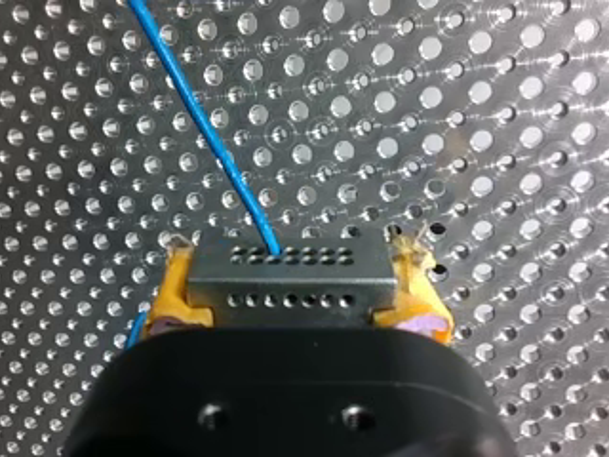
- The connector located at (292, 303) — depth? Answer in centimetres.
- Roughly 11.9 centimetres.
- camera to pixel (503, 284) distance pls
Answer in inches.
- It's 10.4 inches away.
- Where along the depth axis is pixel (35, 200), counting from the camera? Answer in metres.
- Roughly 0.317 metres.
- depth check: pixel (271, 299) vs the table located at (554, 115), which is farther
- Farther: the table located at (554, 115)
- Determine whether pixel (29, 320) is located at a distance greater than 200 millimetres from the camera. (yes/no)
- Yes.
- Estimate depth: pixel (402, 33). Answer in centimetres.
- It's 24.6 centimetres away.
